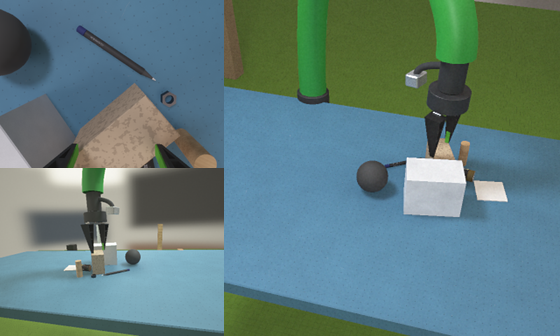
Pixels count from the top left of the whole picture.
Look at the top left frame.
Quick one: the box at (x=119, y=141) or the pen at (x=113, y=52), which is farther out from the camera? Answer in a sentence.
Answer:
I'd go with the pen.
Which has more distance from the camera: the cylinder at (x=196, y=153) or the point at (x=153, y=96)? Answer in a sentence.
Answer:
The point at (x=153, y=96) is the more distant one.
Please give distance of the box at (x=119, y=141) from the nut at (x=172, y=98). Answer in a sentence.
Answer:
That's roughly 3.8 in.
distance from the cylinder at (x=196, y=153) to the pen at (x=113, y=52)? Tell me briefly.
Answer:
Estimated: 5.2 in.
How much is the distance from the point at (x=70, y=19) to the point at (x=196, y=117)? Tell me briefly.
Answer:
Straight line: 7.6 in.
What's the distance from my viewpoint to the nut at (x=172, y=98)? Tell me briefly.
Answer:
Maybe 7.9 in.
